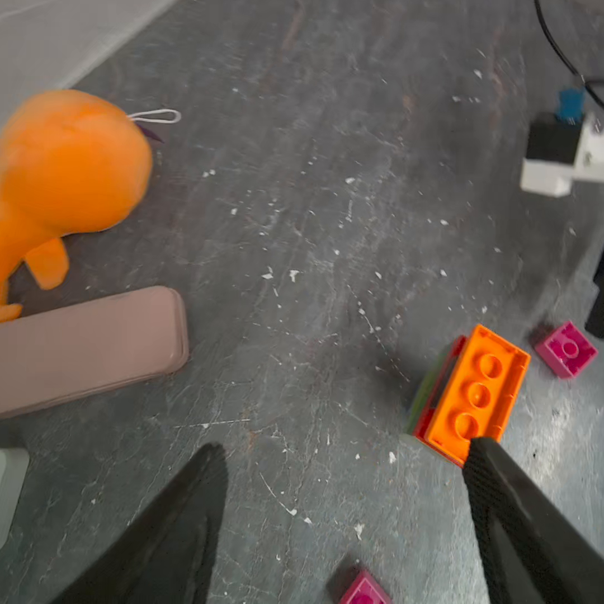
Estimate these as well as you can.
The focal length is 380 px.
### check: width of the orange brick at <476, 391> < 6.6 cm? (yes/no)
Yes.

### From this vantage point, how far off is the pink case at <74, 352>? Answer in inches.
11.6 in.

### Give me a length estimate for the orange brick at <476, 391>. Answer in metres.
Maybe 0.065 m.

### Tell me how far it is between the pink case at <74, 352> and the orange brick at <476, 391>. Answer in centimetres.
My estimate is 29.9 cm.

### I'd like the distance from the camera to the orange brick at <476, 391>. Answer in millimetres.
That's 197 mm.

